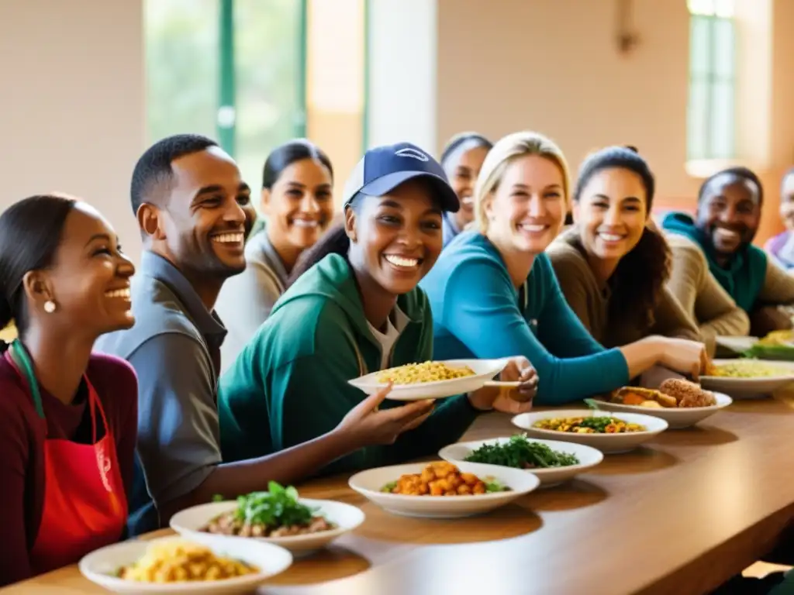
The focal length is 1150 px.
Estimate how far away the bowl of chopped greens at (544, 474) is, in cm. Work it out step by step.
Edge pixels: (446, 446), (590, 469)
Actual size ~ 27.5 cm
Apparent size = sqrt((590 - 446)**2 + (469 - 446)**2) = 146 px
Distance = focal length * actual size / apparent size = 1150 * 27.5 / 146 = 216.6 cm
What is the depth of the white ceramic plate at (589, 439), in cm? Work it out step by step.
Edge pixels: (511, 418), (662, 432)
Actual size ~ 32.2 cm
Apparent size = sqrt((662 - 511)**2 + (432 - 418)**2) = 152 px
Distance = focal length * actual size / apparent size = 1150 * 32.2 / 152 = 243.6 cm
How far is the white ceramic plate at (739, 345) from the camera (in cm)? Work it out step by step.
Edge pixels: (715, 340), (757, 341)
Actual size ~ 14.6 cm
Apparent size = sqrt((757 - 715)**2 + (341 - 340)**2) = 42 px
Distance = focal length * actual size / apparent size = 1150 * 14.6 / 42 = 399.8 cm
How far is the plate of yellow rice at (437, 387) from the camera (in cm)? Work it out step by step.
Edge pixels: (347, 383), (504, 367)
Actual size ~ 29.7 cm
Apparent size = sqrt((504 - 347)**2 + (383 - 367)**2) = 158 px
Distance = focal length * actual size / apparent size = 1150 * 29.7 / 158 = 216.2 cm
